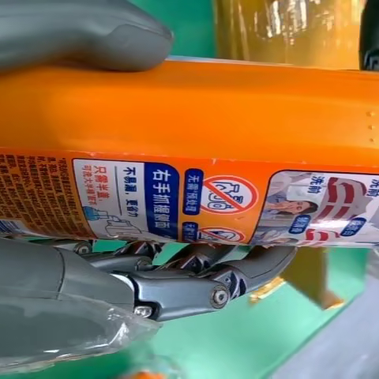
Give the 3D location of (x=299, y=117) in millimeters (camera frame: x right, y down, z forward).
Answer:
(31, -20, 95)

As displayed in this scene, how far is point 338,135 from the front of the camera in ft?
0.312

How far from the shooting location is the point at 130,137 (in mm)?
97

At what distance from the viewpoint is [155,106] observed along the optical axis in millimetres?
95

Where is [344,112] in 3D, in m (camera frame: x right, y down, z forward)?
(0.043, -0.021, 0.094)

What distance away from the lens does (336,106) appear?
0.094 m

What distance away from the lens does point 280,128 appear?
95mm

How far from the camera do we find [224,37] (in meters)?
0.350

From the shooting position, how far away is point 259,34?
363 mm

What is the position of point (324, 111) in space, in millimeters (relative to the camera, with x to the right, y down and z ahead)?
(37, -22, 94)

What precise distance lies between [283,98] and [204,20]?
0.281 metres

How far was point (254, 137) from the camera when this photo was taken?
0.314 ft

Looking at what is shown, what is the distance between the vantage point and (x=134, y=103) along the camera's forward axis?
9.5 centimetres
